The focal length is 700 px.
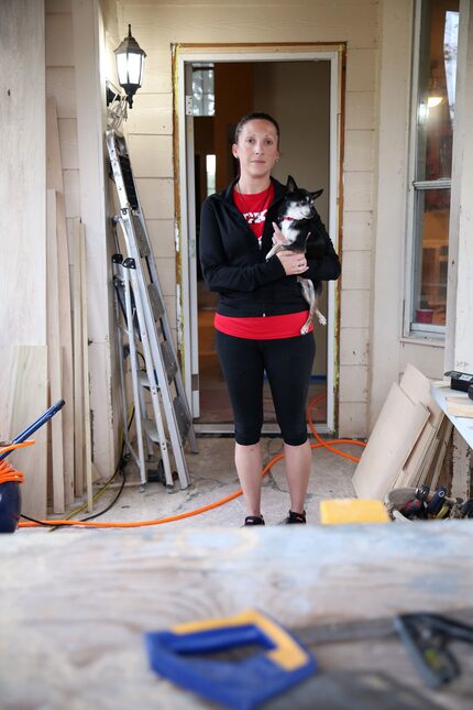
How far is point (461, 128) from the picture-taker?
2576 mm

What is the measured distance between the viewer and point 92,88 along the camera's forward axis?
3365 mm

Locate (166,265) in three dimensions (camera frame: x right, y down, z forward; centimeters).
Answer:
(-42, -54, 426)

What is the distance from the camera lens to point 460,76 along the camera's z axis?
256cm

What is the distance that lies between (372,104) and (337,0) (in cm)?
61

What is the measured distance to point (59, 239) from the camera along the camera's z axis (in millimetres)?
3359

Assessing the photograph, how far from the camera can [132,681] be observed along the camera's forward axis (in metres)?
0.73

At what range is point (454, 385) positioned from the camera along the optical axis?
2.64 m

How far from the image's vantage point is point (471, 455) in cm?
273

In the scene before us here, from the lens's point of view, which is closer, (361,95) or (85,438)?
(85,438)

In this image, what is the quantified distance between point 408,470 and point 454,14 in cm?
241

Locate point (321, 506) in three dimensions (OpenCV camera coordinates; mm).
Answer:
(135, 240, 1107)

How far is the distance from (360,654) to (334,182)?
145 inches

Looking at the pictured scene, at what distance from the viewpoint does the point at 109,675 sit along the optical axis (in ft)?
2.44

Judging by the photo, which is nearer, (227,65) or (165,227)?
(165,227)

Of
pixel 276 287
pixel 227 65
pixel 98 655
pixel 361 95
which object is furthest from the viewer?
pixel 227 65

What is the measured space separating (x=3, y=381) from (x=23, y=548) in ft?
7.68

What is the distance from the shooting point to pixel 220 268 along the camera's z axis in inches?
101

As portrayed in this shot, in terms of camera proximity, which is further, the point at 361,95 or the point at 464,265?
the point at 361,95

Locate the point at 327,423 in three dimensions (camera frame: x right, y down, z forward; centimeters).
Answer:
(58, 44, 451)

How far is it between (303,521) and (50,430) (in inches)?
50.0

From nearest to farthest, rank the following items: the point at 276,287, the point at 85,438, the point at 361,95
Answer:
the point at 276,287, the point at 85,438, the point at 361,95

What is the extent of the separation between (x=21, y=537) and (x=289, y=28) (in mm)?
3708
